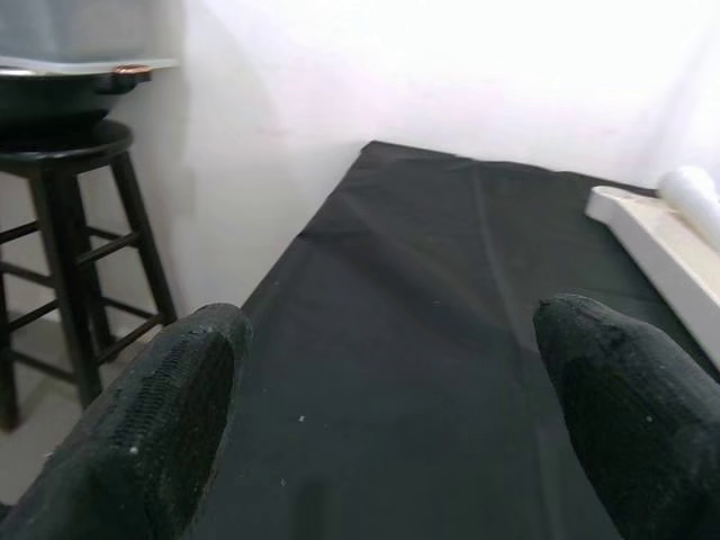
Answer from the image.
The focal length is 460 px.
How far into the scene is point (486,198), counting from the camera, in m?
Somewhere near 0.670 m.

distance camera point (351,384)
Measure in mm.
Its depth is about 293 mm.

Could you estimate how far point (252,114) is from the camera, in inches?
It's roughly 32.7 in from the lens.

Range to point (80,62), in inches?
Looks like 26.3 in.

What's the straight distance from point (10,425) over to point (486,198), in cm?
Straight line: 103.4 cm.

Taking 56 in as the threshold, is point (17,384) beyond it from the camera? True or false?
false

